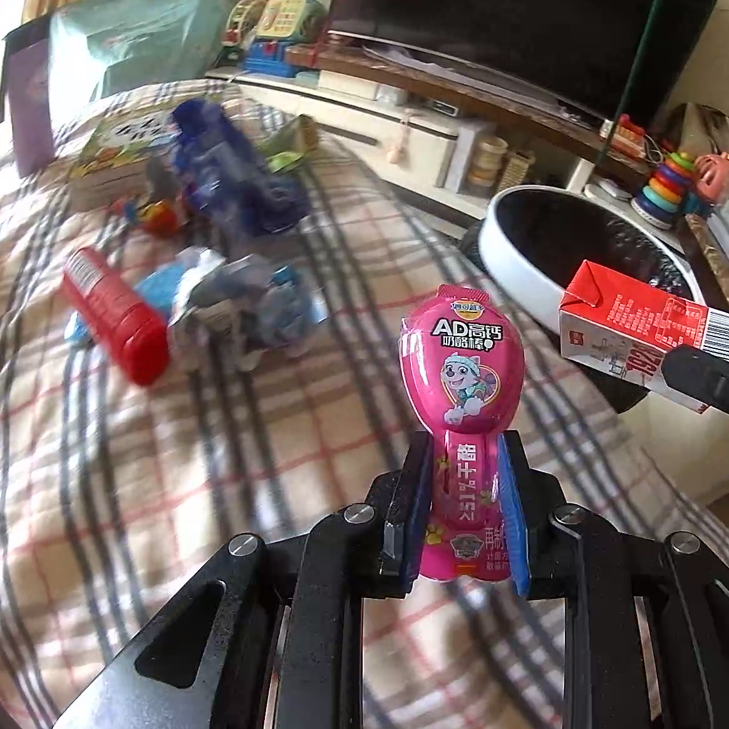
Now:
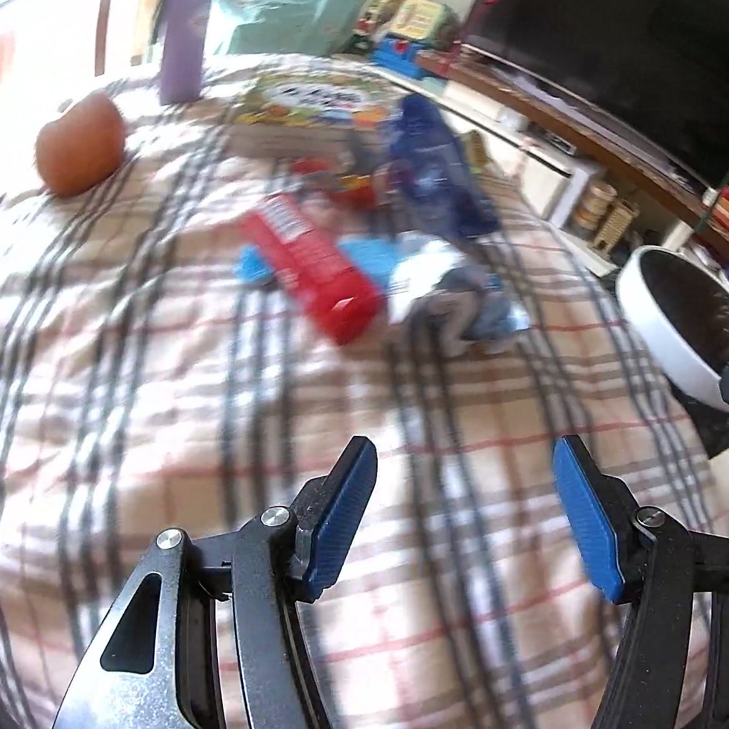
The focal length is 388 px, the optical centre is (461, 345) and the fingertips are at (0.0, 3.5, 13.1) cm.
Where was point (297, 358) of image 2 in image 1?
[111, 409]
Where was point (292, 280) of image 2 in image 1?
[95, 332]
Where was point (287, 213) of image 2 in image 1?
[85, 266]
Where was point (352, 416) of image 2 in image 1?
[163, 458]
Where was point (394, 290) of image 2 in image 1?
[173, 317]
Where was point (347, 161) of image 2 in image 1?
[150, 190]
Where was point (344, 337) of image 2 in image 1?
[143, 377]
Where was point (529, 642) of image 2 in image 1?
[383, 679]
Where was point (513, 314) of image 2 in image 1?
[314, 306]
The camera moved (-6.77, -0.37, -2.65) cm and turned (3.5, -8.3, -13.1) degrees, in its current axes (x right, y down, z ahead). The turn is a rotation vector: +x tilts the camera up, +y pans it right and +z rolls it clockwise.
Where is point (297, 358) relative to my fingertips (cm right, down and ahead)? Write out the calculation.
Same point in image 1: (111, 409)
Lens distortion: too large to triangulate
Depth by eye ≈ 16.6 cm
Right of the camera ≈ -7.5 cm
Down from the camera ≈ 0.6 cm
From the fingertips = (right, down, depth) - fingertips = (-7.5, 0.6, 16.6) - (0.0, 3.5, 13.1) = (-7.5, -2.9, 3.5) cm
Between the fingers? no
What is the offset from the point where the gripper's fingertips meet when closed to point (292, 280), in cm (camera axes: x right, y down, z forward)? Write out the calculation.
Same point in image 1: (95, 332)
Lens distortion: too large to triangulate
Depth by eye ≈ 17.1 cm
Right of the camera ≈ -8.1 cm
Down from the camera ≈ -3.1 cm
From the fingertips = (right, down, depth) - fingertips = (-8.1, -3.1, 17.1) - (0.0, 3.5, 13.1) = (-8.1, -6.6, 4.0) cm
Between the fingers? no
